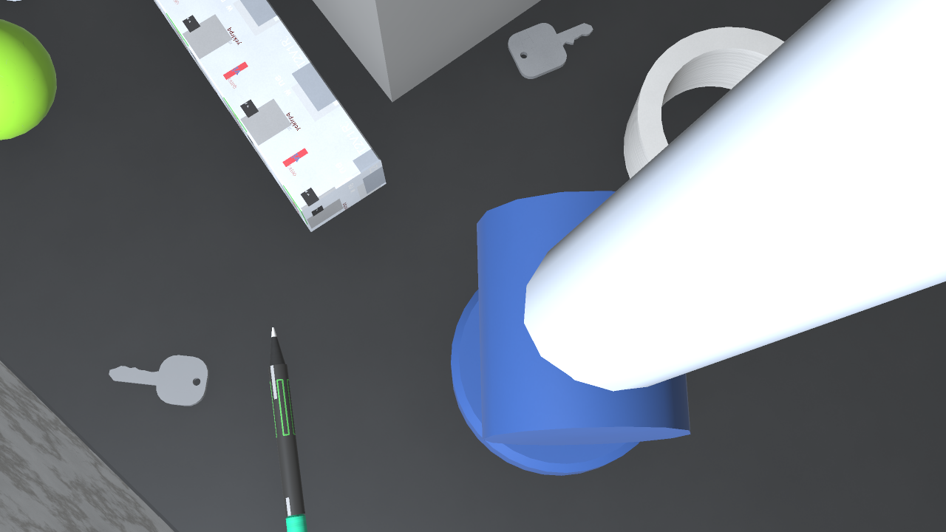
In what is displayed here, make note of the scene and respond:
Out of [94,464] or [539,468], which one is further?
[94,464]

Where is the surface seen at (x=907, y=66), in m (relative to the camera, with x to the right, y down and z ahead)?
(0.072, -0.033, 0.175)

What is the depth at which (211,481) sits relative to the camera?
0.533 meters

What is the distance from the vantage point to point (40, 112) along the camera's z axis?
55.2cm

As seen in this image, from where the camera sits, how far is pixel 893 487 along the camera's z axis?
535mm

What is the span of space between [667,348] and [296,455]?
0.888 ft

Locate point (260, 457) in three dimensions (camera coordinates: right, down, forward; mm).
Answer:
(-108, 97, 536)

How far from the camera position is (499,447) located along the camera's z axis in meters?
0.506

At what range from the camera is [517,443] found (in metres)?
0.447

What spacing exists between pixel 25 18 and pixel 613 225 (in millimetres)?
428

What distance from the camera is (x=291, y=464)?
0.526 meters

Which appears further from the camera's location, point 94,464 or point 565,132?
point 94,464

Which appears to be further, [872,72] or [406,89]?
[406,89]

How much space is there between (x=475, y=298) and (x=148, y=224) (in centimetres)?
18.4

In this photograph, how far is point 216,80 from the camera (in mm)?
544

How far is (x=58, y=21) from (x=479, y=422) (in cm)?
33.0

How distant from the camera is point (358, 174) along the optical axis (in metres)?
0.533
